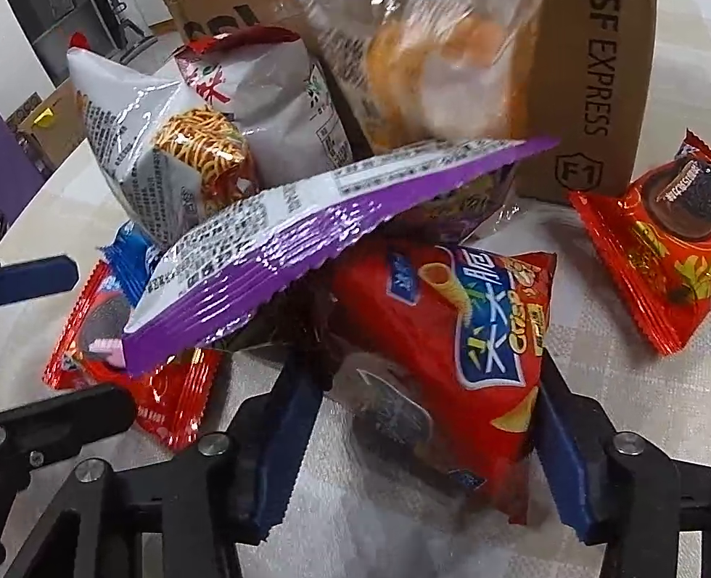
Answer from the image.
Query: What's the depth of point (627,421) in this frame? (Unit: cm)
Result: 10.7
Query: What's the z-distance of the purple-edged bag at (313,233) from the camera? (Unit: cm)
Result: 7.0
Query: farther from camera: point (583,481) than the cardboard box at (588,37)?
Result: nope
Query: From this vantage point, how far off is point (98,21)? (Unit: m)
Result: 2.590
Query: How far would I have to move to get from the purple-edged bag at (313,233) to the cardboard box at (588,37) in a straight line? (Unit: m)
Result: 0.086
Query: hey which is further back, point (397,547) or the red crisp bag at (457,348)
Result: point (397,547)
